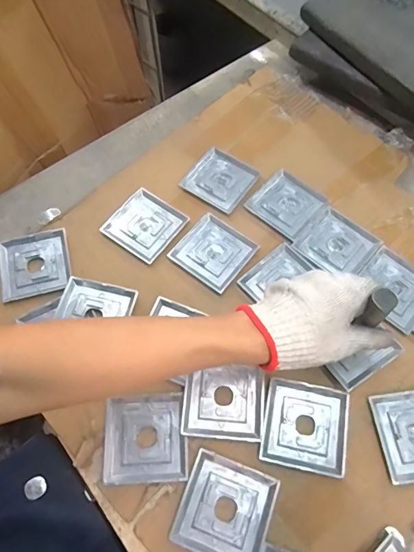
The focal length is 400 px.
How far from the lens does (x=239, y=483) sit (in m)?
0.425

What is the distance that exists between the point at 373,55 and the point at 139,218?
15.99 inches

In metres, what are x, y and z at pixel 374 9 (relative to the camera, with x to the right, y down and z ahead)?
(0.265, -0.422, 0.637)

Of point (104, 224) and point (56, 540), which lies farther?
point (104, 224)

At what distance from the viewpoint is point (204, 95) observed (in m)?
0.675

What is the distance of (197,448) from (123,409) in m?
0.095

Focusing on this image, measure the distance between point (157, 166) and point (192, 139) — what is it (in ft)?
0.241

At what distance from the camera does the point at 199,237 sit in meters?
0.552

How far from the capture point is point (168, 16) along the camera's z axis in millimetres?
1541

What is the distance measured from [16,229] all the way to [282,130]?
0.428 metres

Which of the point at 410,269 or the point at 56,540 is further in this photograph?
the point at 410,269

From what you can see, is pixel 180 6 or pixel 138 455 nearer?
pixel 138 455

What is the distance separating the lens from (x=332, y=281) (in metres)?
0.377

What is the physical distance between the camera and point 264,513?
0.410 metres

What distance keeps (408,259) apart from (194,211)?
30.0 cm

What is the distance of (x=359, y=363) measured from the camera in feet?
1.546

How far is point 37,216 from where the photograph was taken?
1.897 ft

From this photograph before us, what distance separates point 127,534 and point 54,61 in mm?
709

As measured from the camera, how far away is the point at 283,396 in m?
0.460

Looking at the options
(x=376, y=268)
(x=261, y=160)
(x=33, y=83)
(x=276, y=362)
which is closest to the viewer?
(x=276, y=362)

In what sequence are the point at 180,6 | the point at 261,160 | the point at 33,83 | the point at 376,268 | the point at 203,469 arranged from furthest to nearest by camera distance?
the point at 180,6
the point at 33,83
the point at 261,160
the point at 376,268
the point at 203,469

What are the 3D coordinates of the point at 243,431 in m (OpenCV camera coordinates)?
(0.041, 0.172, 0.445)

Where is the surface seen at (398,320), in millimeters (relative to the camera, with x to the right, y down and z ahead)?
(240, 56, 504)
